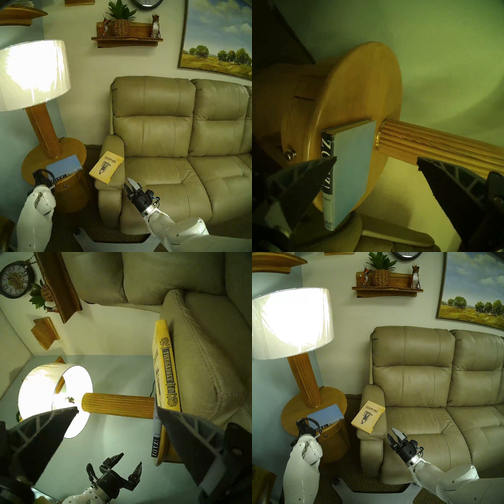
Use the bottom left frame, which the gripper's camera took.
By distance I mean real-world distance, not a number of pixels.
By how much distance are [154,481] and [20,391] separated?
991 millimetres

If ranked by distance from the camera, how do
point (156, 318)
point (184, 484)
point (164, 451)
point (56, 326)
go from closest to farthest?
point (164, 451)
point (184, 484)
point (156, 318)
point (56, 326)

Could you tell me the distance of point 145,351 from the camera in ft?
4.70

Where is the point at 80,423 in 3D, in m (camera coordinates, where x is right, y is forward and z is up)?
(-0.331, 0.868, -0.333)

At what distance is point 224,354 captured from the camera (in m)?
0.15

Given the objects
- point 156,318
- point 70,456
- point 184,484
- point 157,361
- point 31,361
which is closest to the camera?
point 157,361

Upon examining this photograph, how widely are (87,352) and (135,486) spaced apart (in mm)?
1501

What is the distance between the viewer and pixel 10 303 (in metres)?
1.06

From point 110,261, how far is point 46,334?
119.8 centimetres

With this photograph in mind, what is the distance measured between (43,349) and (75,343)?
0.61 metres

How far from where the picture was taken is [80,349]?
155.4 cm

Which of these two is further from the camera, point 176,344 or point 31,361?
point 31,361

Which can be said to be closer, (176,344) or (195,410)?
(195,410)

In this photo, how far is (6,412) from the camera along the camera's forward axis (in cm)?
116.7

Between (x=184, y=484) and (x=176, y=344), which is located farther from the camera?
(x=184, y=484)

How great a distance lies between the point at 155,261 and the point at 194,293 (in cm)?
16.8

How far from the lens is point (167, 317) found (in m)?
0.32

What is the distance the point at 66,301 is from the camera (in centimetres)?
93.5

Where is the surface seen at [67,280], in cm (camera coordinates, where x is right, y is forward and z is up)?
(-47.1, 86.5, 81.3)

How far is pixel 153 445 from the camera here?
0.45m

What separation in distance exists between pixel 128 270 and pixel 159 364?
40.9 cm

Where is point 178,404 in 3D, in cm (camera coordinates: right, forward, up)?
(8.8, 20.9, -4.4)

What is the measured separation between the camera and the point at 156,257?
1.024 feet
